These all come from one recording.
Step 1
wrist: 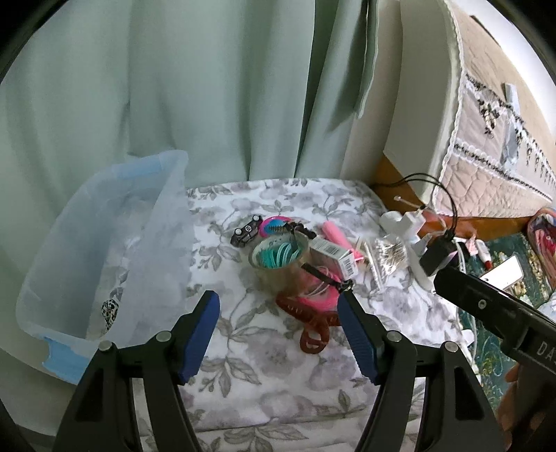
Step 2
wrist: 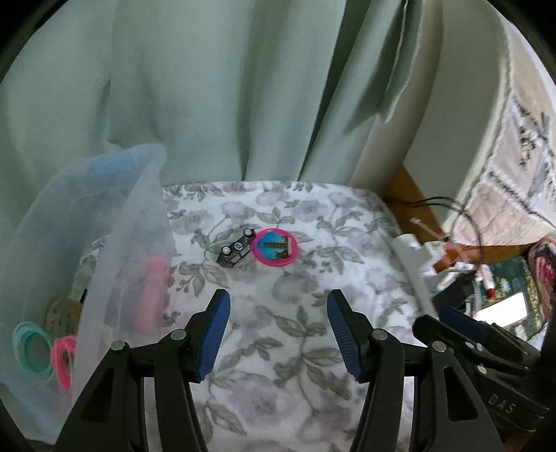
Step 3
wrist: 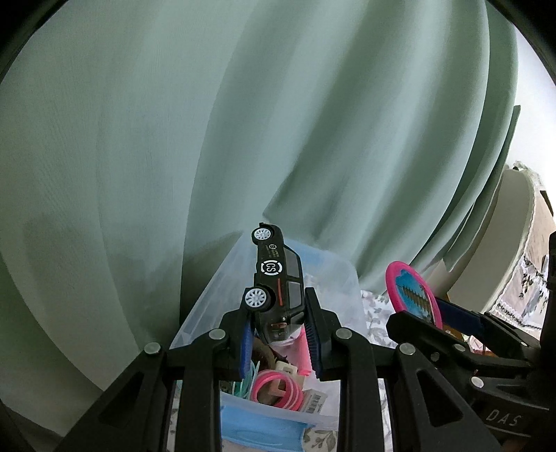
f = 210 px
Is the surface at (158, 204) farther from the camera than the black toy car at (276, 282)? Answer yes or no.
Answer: Yes
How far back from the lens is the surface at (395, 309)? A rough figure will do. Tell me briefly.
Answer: 0.11 metres or so.
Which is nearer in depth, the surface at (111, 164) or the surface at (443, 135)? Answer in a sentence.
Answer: The surface at (111, 164) is closer.
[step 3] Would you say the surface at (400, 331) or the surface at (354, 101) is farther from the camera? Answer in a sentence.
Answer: The surface at (354, 101) is farther.
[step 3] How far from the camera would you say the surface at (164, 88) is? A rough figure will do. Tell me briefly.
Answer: 0.14 metres, roughly.
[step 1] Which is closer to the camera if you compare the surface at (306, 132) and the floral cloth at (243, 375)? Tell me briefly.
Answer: Looks like the floral cloth at (243, 375).
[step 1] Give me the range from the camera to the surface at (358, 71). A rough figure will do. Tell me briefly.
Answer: 0.30 metres or so.
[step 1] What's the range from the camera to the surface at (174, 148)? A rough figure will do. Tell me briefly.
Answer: About 0.38 metres.
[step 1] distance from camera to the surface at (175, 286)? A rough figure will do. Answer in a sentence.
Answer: Its depth is about 0.25 metres.
